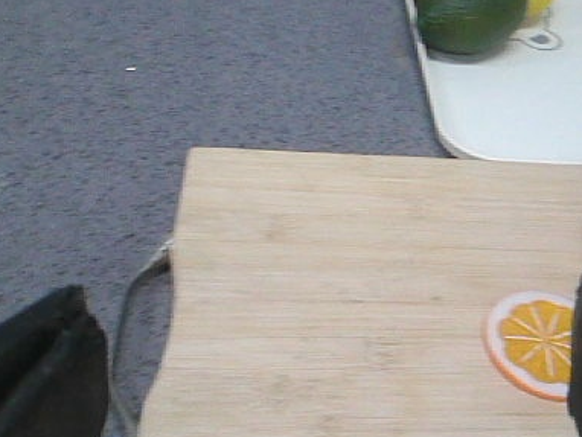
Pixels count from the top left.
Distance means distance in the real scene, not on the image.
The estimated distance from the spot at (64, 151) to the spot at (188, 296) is 138mm.
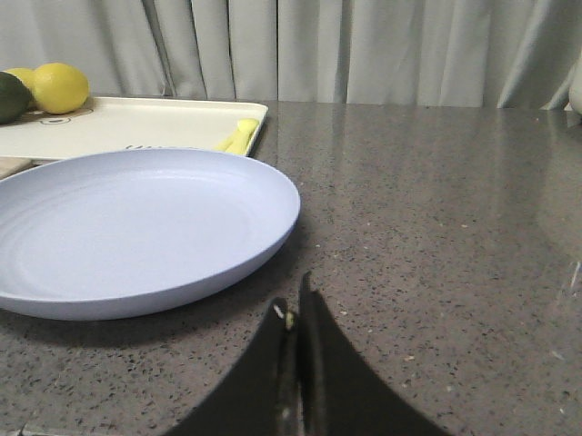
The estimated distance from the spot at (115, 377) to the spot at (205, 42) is 622mm.
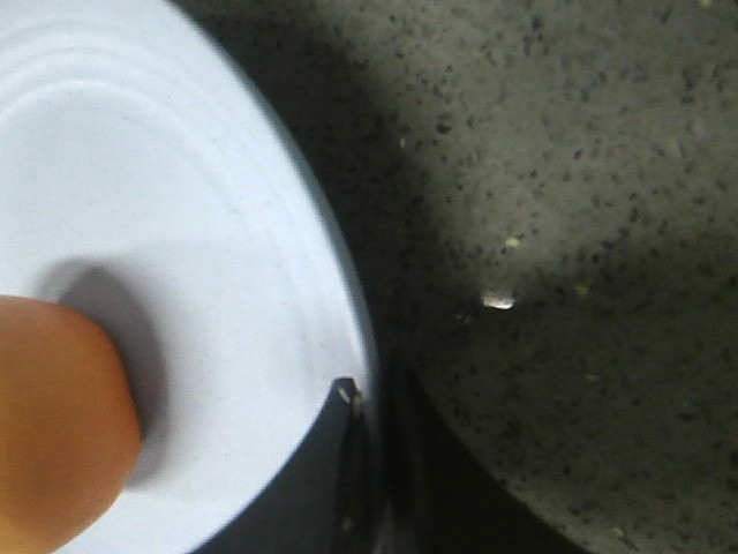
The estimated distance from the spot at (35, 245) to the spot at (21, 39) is 62mm.
